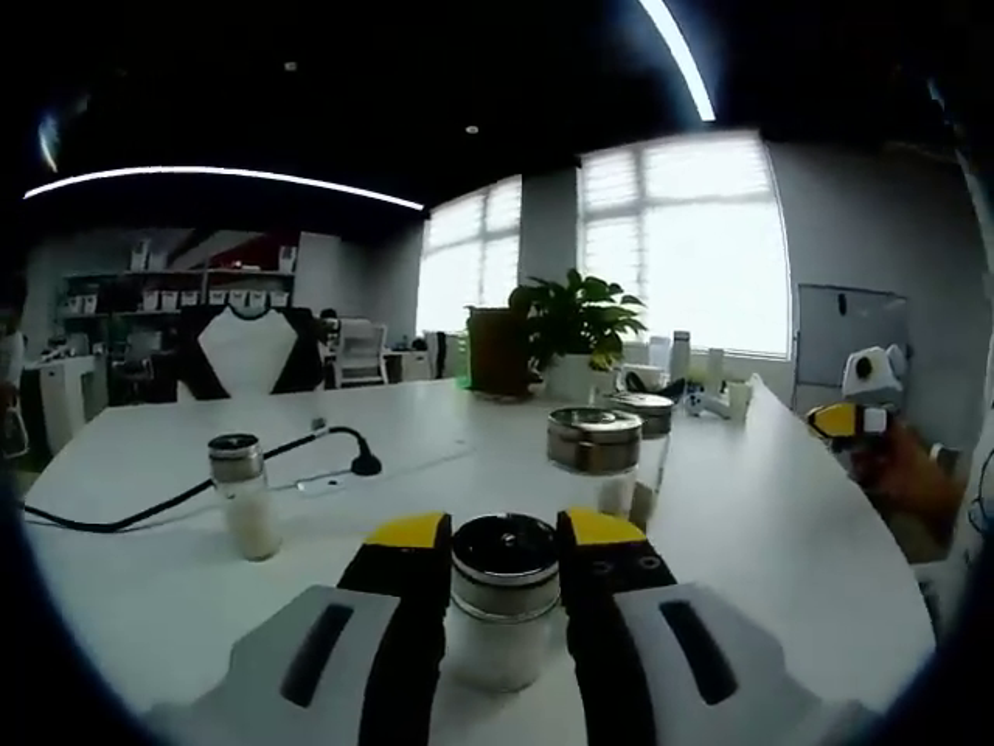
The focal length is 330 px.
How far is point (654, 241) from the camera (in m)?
2.242
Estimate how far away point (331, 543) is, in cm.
20.8
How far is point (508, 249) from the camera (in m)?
3.244
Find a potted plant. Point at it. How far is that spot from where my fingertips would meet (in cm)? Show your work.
Where the fingertips would meet: pixel (500, 494), depth ~ 12.4 cm
Potted plant: pixel (575, 327), depth ~ 87.4 cm
Ahead = object depth - fingertip depth = 87.4 - 12.4 = 75.0 cm
Right of the fingertips ~ 18.8 cm
Down from the fingertips ~ -16.2 cm
Straight-line distance = sqrt(ahead**2 + right**2 + down**2) = sqrt(75.0**2 + 18.8**2 + (-16.2)**2) = 79.0 cm
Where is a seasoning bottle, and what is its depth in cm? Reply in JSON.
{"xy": [502, 599], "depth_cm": 9.8}
